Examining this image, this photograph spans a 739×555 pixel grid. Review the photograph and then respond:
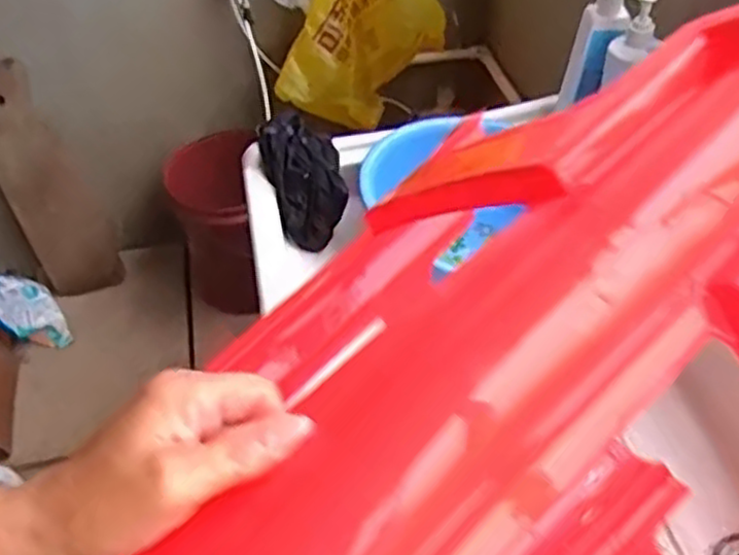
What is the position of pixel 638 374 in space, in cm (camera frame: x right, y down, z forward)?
(11.5, 4.1, 33.1)

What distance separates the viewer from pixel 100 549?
0.961 feet

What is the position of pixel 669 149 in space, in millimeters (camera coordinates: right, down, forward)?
(146, -62, 374)

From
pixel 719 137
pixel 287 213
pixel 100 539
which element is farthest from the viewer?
pixel 287 213

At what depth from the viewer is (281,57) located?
5.828ft

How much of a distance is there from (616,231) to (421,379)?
11.8 centimetres

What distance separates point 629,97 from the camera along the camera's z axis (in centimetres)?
40.9

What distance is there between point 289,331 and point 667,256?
31.3 cm

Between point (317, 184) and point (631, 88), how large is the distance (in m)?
0.670

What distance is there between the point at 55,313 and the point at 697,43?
190.4cm

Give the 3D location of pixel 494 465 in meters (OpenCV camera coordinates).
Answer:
(0.049, 0.074, 0.306)

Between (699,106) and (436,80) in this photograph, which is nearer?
(699,106)

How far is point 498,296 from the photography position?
13.15 inches

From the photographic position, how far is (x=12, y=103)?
1.866 meters

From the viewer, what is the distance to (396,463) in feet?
0.999

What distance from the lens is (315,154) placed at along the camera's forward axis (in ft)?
3.621

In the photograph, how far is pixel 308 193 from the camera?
106.1 centimetres

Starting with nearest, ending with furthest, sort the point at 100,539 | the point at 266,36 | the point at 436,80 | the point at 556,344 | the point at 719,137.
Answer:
the point at 100,539 → the point at 556,344 → the point at 719,137 → the point at 266,36 → the point at 436,80

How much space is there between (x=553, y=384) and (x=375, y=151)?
73.7 cm

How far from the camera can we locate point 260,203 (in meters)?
1.073

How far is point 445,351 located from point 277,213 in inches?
31.24

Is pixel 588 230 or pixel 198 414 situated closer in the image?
pixel 198 414

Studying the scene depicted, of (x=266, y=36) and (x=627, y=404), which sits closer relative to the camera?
(x=627, y=404)
